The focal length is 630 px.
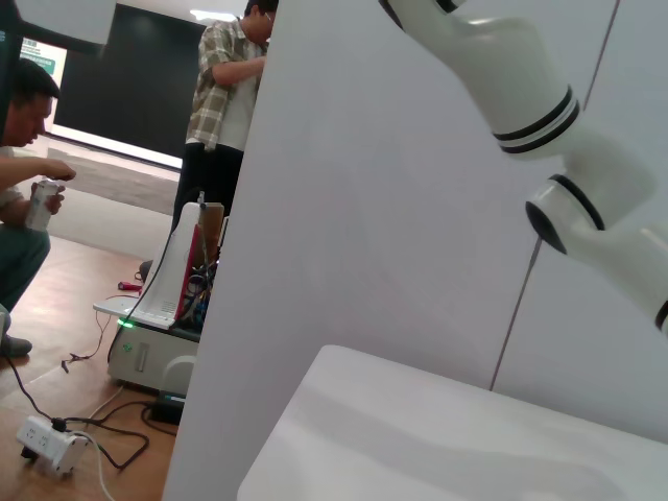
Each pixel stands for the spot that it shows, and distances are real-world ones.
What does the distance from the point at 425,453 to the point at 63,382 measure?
156.3 centimetres

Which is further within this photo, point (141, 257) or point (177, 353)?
point (141, 257)

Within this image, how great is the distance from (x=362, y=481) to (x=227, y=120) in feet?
6.217

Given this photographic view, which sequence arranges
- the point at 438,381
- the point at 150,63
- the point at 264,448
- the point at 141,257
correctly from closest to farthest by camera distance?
the point at 264,448, the point at 438,381, the point at 141,257, the point at 150,63

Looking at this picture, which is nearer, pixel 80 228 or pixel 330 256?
pixel 330 256

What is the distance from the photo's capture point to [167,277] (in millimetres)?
1910

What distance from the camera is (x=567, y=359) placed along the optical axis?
2.433 ft

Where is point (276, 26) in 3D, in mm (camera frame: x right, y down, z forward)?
(-77, -267, 749)

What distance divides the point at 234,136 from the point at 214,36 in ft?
1.130

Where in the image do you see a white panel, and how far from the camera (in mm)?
[376, 210], 753 mm

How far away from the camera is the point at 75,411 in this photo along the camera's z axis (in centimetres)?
169.1

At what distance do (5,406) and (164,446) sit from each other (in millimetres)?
412

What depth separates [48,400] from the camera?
1705mm

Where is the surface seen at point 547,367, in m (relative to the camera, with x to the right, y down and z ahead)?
(0.242, 0.135, 0.745)

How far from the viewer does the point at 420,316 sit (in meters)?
0.760

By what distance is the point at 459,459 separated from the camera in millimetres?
542

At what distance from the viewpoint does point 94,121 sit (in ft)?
15.255

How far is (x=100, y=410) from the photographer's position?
173.4cm
